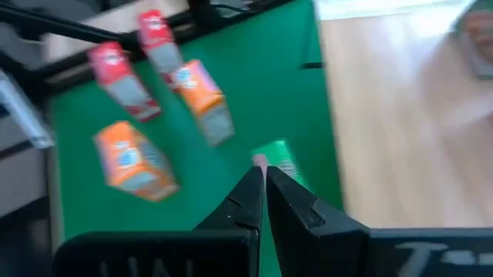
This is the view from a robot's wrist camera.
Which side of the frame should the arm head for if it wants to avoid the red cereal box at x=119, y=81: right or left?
right

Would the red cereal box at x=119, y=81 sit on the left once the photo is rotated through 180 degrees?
no

